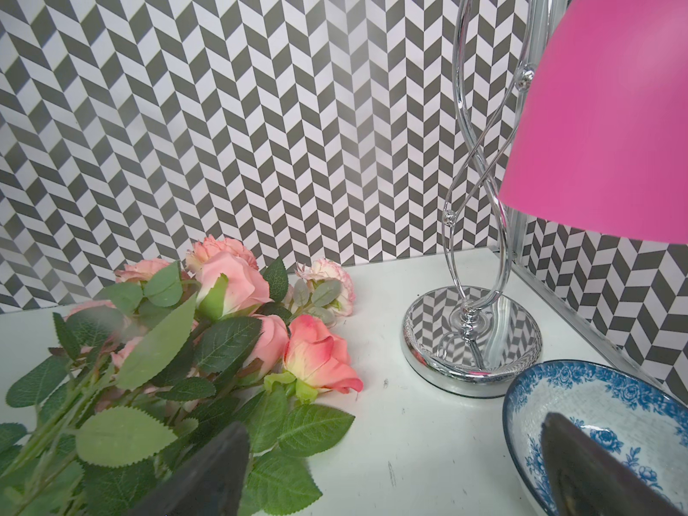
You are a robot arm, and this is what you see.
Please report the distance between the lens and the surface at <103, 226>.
45.7 cm.
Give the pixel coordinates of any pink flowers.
<226, 308>
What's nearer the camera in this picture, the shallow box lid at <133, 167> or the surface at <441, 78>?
I don't see any shallow box lid in this image.
